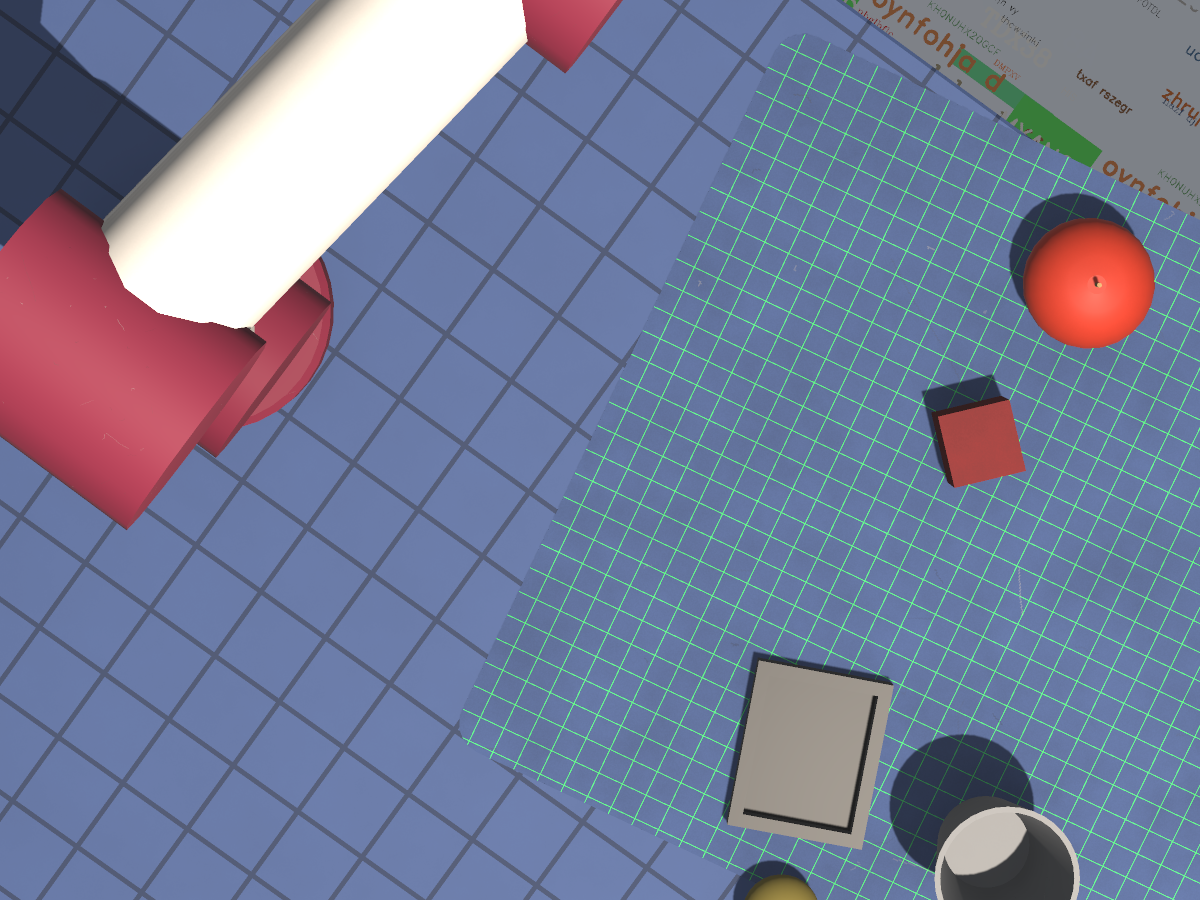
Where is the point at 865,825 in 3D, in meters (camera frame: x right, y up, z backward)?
(0.146, -0.207, -2.084)

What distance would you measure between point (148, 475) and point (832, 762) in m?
0.64

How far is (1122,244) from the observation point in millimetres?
2021

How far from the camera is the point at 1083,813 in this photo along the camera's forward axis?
6.885 feet

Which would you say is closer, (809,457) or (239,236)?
(239,236)

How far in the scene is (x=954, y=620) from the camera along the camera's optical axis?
209.1cm

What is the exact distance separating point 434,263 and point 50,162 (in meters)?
0.22

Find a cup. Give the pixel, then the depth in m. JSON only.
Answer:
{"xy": [1003, 854], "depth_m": 2.096}

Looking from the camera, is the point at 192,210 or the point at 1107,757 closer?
the point at 192,210

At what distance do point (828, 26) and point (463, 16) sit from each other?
52.7 cm

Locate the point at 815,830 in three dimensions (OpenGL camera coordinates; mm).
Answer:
(119, -209, -2084)

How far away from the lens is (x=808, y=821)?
6.873 feet

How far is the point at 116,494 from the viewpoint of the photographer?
61.68 inches

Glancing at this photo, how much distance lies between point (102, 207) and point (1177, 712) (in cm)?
65.4

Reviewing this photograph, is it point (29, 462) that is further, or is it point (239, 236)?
point (29, 462)

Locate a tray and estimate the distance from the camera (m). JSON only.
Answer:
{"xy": [809, 753], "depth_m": 2.092}

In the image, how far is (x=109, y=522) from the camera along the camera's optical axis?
2.08 metres

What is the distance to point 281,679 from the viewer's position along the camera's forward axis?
2.09 meters

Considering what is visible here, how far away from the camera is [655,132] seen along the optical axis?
207.2 cm
